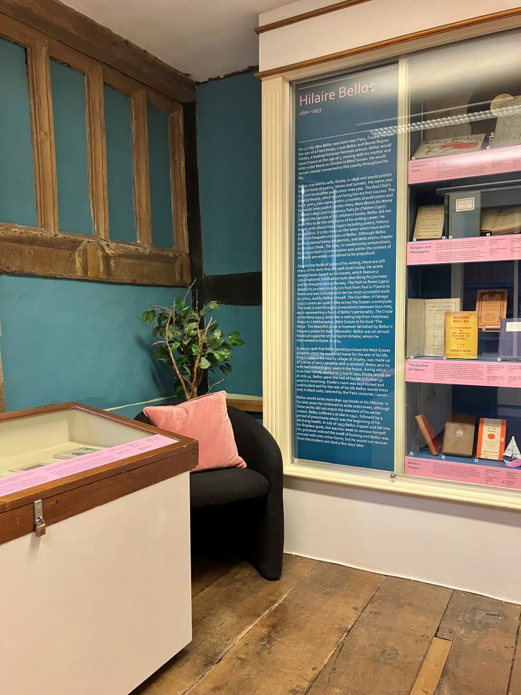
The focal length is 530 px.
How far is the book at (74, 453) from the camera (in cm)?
194.9
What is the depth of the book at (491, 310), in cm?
241.8
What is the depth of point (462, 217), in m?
2.43
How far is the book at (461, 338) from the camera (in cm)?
246.1
